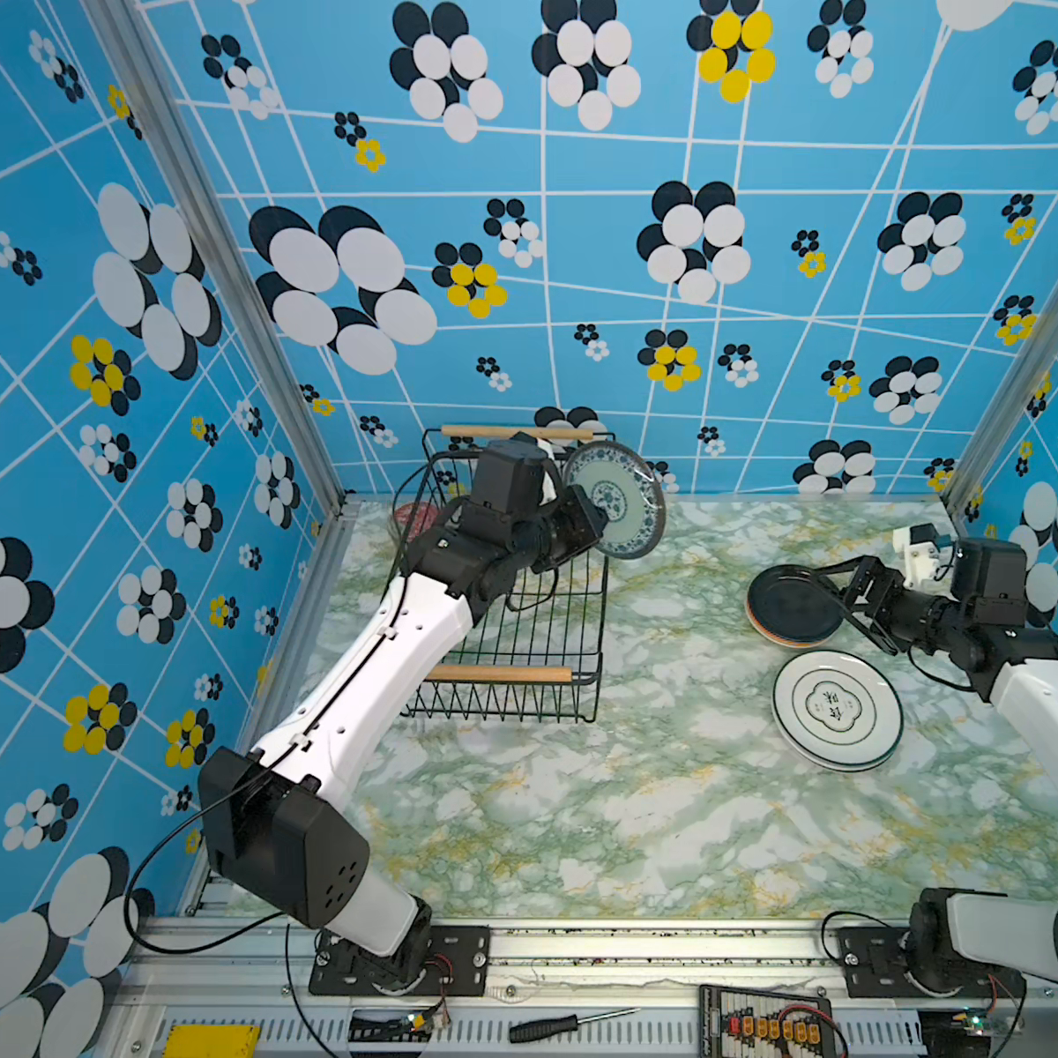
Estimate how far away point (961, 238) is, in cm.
89.6
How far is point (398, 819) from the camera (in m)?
0.86
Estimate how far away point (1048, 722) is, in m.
0.52
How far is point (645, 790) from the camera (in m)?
0.88
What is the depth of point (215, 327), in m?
0.91
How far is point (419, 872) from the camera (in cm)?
81.6
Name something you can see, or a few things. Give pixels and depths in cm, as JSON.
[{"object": "black handled screwdriver", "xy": [562, 1023], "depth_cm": 71.2}, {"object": "black terminal board", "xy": [737, 1020], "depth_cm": 70.2}]
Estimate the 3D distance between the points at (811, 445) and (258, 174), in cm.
93.8
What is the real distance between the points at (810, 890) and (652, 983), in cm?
22.2
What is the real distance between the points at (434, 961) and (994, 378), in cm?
117.0
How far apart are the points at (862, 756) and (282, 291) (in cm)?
105.2
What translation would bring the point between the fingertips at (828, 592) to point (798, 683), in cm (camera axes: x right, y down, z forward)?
-0.2, 14.0, 12.1
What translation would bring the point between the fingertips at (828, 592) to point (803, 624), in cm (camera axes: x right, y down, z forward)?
2.4, 6.0, 18.2
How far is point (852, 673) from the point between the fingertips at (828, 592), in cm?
19.3
